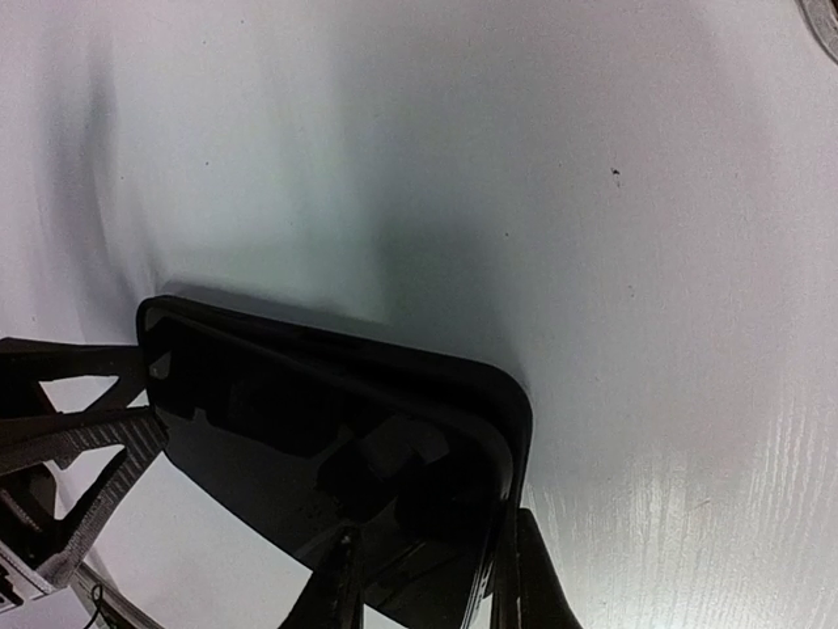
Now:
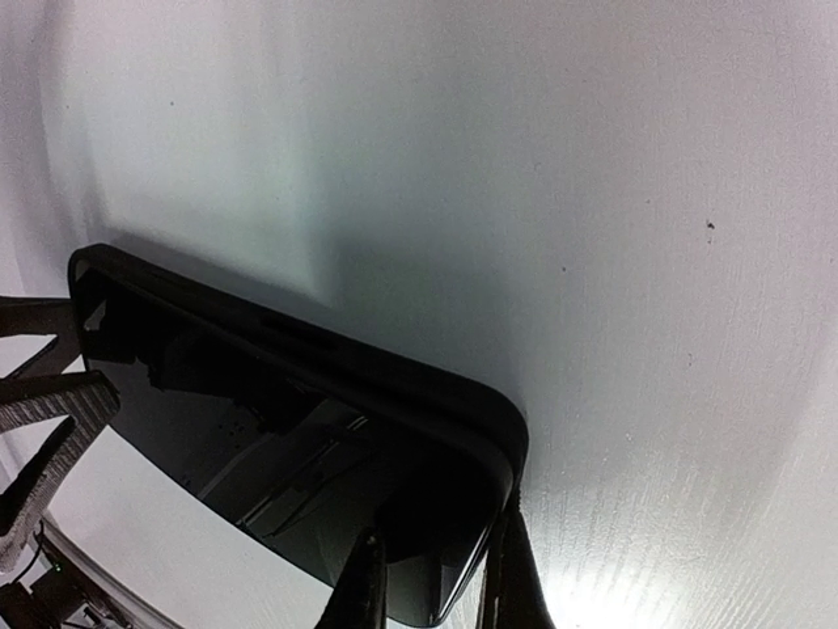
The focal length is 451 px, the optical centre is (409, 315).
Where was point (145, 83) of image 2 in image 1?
[193, 153]
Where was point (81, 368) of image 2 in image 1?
[139, 406]
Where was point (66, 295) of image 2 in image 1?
[133, 343]
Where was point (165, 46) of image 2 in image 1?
[207, 123]
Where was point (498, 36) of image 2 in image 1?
[442, 79]
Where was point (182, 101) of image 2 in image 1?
[224, 164]
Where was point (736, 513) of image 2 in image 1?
[729, 445]
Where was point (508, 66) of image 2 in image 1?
[452, 99]
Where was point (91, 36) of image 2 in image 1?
[144, 120]
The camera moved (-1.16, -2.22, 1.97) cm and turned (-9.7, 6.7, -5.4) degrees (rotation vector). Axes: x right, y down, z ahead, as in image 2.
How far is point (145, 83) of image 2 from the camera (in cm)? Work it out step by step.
Same point in image 1: (193, 153)
Lens distortion: too large to triangulate
Estimated depth ≈ 9.5 cm
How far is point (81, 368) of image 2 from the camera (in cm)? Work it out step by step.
Same point in image 1: (139, 406)
Lens distortion: too large to triangulate
Estimated depth ≈ 16.3 cm
